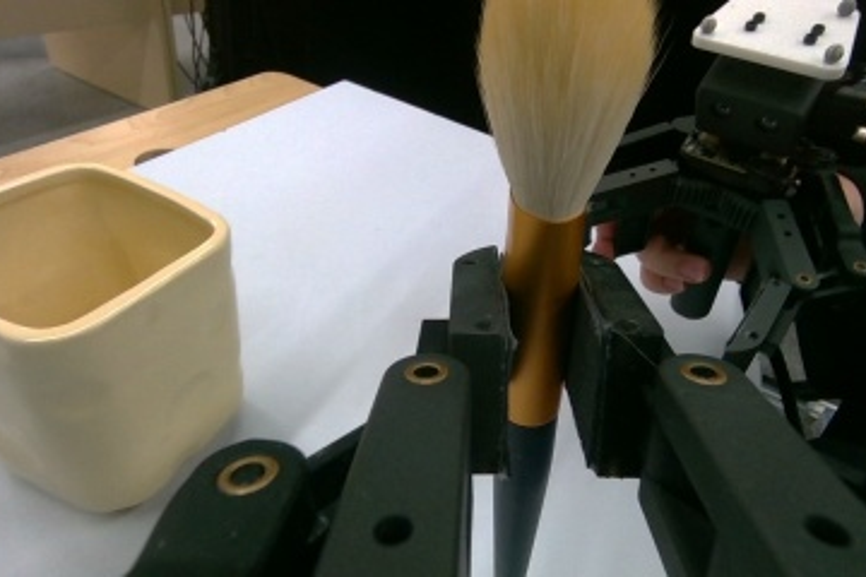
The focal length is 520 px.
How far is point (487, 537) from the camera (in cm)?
24.5
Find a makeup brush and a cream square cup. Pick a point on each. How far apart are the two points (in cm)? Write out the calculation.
Makeup brush: pixel (566, 49), depth ≈ 7.2 cm
Cream square cup: pixel (104, 359), depth ≈ 16.2 cm
Difference across the image ≈ 14.1 cm
Depth difference = 16.2 − 7.2 = 9.0 cm
Distance = √(difference across the image² + depth difference²) = √(14.1² + 9.0²) = 16.7 cm
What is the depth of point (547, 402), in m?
0.107
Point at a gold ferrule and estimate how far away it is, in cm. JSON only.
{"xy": [544, 244], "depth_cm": 9.0}
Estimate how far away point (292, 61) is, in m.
1.345
